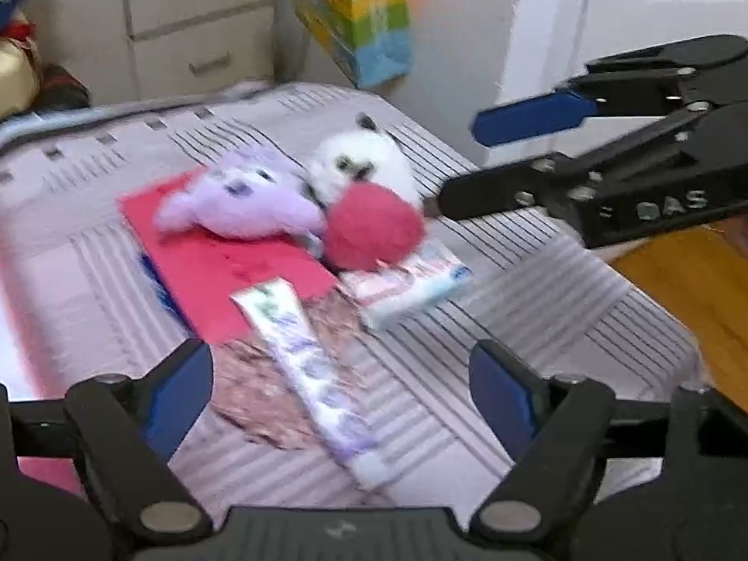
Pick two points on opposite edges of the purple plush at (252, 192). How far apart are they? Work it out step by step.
Physical size ≈ 9.0 cm
Edge pixels: (165, 200), (304, 188)
Size in pixels = √((304 − 165)² + (200 − 188)²) = 140 px
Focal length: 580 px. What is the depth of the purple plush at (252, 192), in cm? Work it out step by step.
Depth = focal length × physical size ÷ size in pixels = 580 × 9.0 ÷ 140 = 37.3 cm
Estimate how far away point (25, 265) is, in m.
0.375
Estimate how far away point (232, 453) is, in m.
0.285
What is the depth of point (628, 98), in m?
0.228
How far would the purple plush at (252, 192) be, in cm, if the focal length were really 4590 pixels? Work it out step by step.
Depth = focal length × physical size ÷ size in pixels = 4590 × 9.0 ÷ 140 = 295.1 cm
